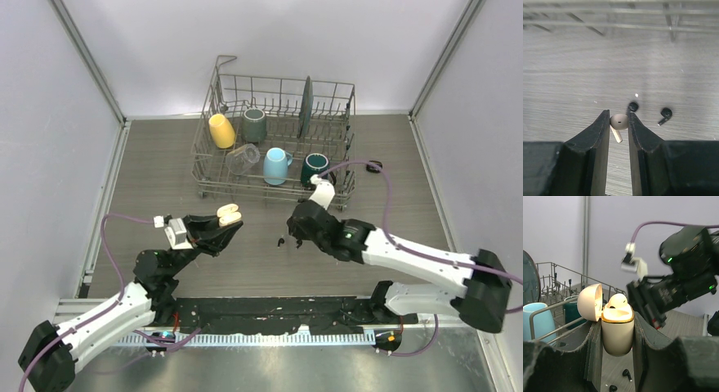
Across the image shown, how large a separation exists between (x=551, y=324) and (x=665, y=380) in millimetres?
410

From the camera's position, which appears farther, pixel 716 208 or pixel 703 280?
pixel 716 208

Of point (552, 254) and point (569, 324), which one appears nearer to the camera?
point (569, 324)

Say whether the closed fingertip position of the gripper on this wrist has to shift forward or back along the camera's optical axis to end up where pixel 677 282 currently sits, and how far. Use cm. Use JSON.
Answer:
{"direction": "forward", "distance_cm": 12.6}

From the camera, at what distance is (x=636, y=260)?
0.32 m

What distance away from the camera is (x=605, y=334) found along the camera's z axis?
0.11m

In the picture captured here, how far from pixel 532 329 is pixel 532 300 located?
1.079ft

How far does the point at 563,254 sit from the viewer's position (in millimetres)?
847

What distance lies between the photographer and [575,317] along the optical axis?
1.552ft

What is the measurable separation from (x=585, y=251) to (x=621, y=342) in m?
0.93

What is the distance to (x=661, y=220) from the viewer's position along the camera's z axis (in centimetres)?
71.7

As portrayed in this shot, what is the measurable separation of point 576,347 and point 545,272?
79.8cm

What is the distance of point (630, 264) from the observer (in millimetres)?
318

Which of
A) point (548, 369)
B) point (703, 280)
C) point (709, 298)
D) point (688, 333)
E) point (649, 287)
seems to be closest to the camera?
point (548, 369)

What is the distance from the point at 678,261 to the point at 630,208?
667 millimetres

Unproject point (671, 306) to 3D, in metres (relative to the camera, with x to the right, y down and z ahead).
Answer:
(0.091, 0.023, 0.285)

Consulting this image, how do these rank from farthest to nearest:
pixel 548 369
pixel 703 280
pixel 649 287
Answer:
pixel 649 287 → pixel 703 280 → pixel 548 369

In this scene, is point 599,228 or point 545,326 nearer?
point 545,326

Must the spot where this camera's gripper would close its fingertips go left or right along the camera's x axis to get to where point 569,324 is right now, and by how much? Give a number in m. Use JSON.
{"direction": "left", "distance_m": 0.099}

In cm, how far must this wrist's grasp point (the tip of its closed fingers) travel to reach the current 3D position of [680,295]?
16.5

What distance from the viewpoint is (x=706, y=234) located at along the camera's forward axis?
23.0cm

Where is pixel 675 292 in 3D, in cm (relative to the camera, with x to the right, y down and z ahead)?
(9.5, -0.2, 27.5)

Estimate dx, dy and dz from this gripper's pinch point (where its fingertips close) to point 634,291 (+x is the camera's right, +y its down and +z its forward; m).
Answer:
(0.028, -0.024, 0.143)

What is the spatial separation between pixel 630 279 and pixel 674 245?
65.3cm

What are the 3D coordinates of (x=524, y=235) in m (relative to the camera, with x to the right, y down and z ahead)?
(-0.395, -0.239, 0.648)

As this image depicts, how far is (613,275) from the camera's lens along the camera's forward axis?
93.2cm

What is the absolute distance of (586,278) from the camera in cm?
102.9
